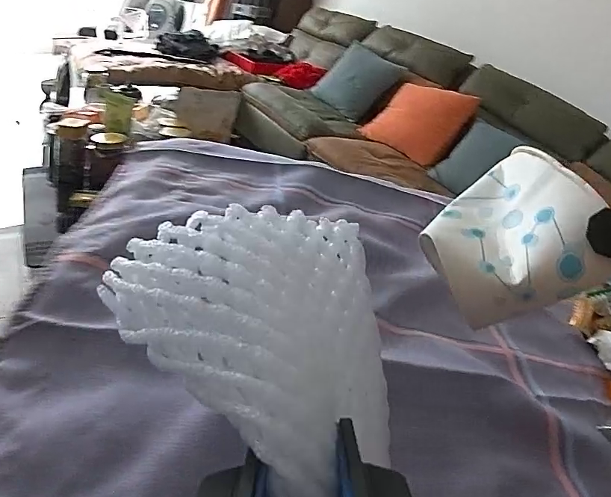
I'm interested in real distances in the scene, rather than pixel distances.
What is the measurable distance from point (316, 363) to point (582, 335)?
31.7 centimetres

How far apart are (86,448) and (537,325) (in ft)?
1.05

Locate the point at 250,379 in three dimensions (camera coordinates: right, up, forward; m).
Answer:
(-0.013, -0.031, 0.106)

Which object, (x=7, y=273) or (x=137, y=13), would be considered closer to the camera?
(x=7, y=273)

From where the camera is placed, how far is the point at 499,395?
229 millimetres

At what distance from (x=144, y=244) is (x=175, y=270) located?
1.7 centimetres

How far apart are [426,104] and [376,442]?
6.334 feet

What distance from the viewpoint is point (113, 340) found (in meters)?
0.19

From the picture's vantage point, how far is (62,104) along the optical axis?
1.32 metres

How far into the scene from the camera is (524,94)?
67.93 inches

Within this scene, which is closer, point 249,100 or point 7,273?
point 7,273

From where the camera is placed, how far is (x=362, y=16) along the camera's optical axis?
2787mm

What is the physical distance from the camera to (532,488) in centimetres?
18.3

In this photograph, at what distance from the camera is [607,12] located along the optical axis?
148.5 cm

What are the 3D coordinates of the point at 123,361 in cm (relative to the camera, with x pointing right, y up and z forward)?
(-7.8, -4.6, 18.2)

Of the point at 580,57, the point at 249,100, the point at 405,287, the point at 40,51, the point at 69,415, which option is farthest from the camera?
the point at 40,51

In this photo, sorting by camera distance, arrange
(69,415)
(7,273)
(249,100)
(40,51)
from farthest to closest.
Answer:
(40,51), (249,100), (7,273), (69,415)

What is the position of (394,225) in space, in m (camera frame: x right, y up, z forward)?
(0.073, 0.020, 0.376)

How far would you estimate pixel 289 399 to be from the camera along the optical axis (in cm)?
10.5

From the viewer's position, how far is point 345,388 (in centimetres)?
11.7

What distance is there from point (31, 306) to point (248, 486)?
0.16 meters

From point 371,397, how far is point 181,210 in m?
0.21

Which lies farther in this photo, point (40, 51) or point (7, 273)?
point (40, 51)
